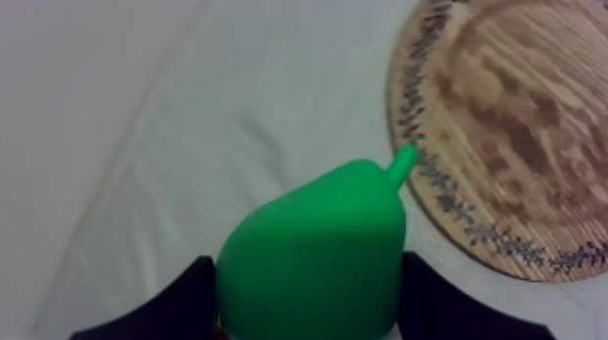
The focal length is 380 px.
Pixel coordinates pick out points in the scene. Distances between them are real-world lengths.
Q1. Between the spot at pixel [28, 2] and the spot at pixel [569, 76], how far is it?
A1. 0.519 m

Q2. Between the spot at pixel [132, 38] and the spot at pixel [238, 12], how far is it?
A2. 0.128 m

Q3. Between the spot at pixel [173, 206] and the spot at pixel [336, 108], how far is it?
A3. 0.219 m

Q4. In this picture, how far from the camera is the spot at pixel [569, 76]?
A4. 0.283 m

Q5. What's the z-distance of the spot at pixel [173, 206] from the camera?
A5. 0.421 m

